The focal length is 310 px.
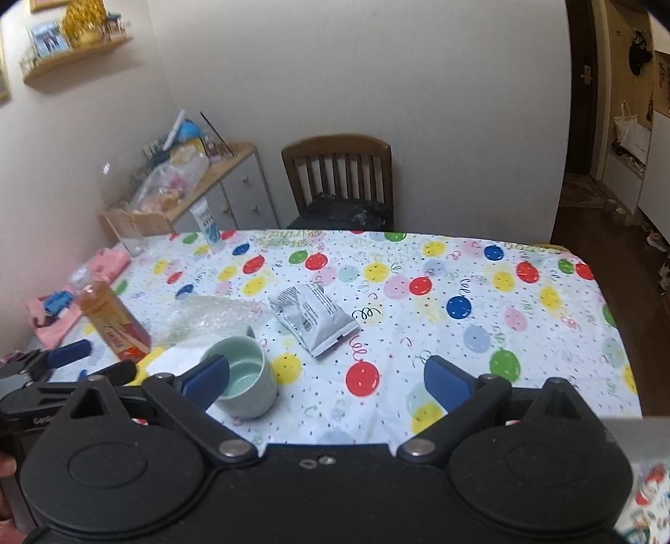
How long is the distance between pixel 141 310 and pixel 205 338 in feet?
0.70

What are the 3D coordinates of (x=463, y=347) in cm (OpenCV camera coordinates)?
(17.4, 8.0, 37.2)

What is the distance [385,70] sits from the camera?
2.873 feet

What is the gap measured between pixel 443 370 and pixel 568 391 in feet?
0.17

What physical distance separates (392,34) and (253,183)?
79.7 cm

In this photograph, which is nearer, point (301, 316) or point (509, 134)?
point (301, 316)

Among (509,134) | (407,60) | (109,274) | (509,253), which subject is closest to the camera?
(509,253)

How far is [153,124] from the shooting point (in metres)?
1.01

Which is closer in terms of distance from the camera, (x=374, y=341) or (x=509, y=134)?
(x=374, y=341)

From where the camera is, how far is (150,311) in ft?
1.78

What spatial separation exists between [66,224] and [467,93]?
139.4 centimetres

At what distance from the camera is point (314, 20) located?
78.8 centimetres

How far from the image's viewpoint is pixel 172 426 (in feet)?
0.21

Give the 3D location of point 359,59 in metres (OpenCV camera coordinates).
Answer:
(0.107, -0.782, 0.869)

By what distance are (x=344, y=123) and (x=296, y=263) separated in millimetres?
753

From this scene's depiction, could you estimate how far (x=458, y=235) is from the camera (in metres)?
1.25

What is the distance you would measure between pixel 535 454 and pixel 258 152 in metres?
1.35

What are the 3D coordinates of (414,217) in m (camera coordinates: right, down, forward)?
(0.359, -0.285, 1.253)

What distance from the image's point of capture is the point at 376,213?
3.614ft

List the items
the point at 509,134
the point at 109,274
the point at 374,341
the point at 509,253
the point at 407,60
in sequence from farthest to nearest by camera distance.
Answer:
the point at 509,134 → the point at 407,60 → the point at 109,274 → the point at 509,253 → the point at 374,341

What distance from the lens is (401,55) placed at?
824 mm

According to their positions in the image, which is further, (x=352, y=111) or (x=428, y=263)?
(x=352, y=111)

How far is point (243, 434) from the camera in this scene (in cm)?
33.5
